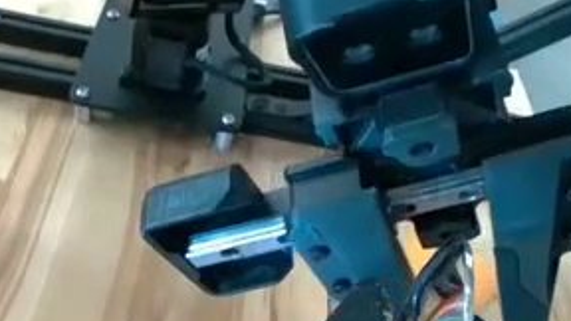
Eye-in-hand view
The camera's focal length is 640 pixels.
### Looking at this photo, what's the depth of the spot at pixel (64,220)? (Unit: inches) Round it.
17

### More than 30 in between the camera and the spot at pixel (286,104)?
Nope

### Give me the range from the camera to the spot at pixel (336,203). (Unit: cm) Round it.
18

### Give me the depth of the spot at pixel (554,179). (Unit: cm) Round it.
17

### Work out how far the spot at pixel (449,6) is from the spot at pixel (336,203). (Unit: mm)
62

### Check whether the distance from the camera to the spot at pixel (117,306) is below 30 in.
Yep

